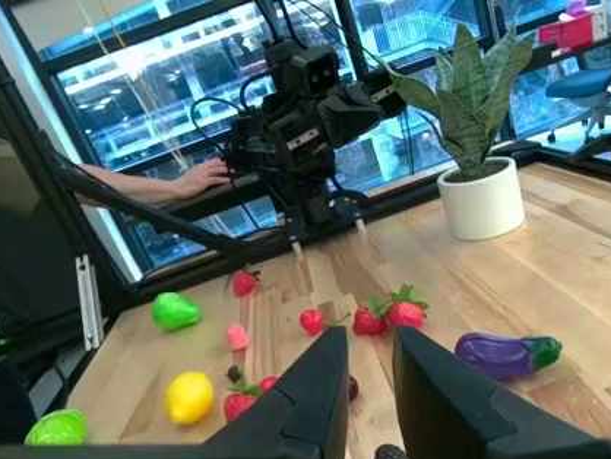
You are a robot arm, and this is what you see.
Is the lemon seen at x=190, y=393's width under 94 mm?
yes
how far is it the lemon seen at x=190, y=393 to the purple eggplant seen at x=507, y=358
272 mm
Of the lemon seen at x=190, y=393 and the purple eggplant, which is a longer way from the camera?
the lemon
